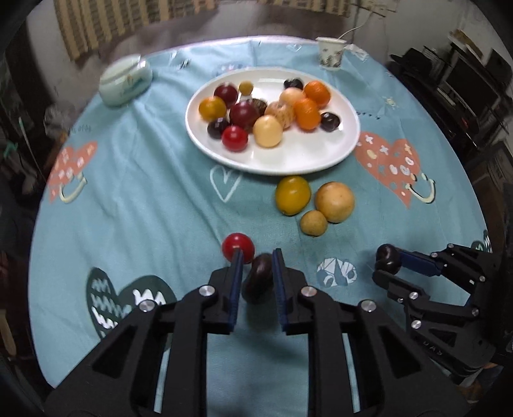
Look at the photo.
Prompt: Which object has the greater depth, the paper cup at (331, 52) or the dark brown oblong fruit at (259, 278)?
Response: The paper cup, it's more distant.

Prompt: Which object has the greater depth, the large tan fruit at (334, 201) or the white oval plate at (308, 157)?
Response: The white oval plate, it's more distant.

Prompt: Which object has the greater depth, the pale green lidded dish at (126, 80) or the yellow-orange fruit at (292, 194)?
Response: The pale green lidded dish, it's more distant.

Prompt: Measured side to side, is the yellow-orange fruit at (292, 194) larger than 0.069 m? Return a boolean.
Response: False

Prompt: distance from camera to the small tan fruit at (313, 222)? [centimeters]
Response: It's roughly 19.2 cm from the lens.

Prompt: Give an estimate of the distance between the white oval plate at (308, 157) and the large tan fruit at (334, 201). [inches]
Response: Looks like 3.1 in.

